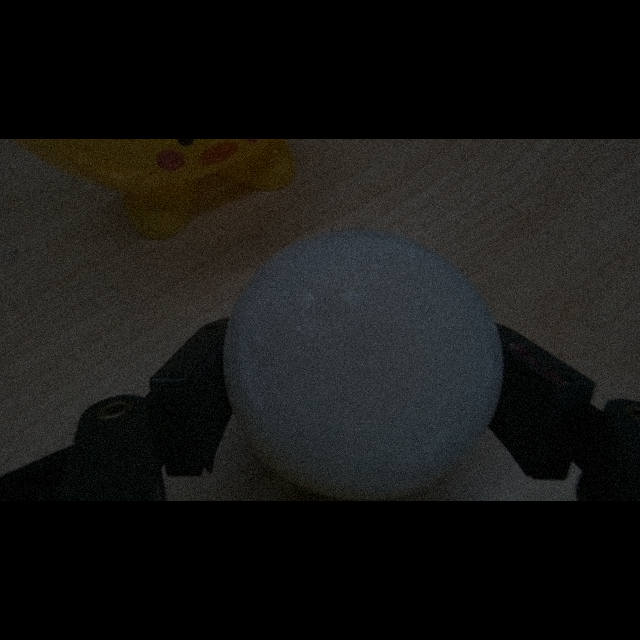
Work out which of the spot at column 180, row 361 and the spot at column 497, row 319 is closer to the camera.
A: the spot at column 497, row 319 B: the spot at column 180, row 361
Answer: B
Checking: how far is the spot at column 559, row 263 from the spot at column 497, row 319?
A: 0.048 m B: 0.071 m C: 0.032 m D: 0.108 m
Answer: A
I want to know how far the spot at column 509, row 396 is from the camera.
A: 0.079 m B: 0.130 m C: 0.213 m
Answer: A
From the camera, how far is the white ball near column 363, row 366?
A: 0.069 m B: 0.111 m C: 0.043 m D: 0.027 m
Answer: A
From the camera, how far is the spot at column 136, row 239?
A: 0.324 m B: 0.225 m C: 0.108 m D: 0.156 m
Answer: D
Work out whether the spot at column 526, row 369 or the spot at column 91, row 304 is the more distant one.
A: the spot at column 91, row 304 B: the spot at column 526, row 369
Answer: A
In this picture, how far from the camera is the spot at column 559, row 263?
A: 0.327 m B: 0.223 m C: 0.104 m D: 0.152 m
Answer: D
